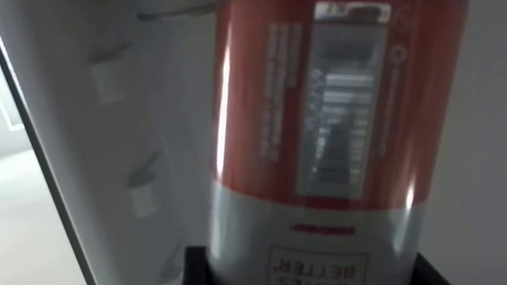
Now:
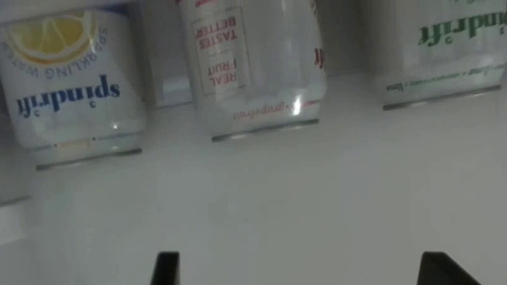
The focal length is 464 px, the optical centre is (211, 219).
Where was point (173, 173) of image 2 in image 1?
hidden
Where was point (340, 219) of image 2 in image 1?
[500, 77]
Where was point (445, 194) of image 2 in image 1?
out of view
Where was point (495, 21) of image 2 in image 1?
out of view
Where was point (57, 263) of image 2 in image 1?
[162, 116]
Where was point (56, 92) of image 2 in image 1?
out of view
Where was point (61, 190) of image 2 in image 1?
[165, 34]
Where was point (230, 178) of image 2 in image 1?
hidden
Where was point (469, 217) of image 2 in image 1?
out of view
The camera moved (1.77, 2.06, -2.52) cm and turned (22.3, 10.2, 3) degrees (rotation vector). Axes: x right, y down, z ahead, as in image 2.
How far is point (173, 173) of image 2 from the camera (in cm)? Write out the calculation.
Match in image 1: hidden, so can't triangulate
Depth ≈ 27.4 cm
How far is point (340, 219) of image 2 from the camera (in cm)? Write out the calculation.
Match in image 1: (500, 77)
Lens distortion: small
Without the rotation = (500, 77) rotated by (-22.3, -10.2, -3) degrees = (384, 255)
Disparity in x = 384 - 340 = 44 px
Pixels from centre = 384 - 211 = 173 px
Depth = (focal length × move right - pixels from centre × move ahead) / disparity = (464 × 1.77 - 173 × (-2.52)) / 44 = (821.28 - (-435.96)) / 44 = 1257.24 / 44 = 28.6 cm
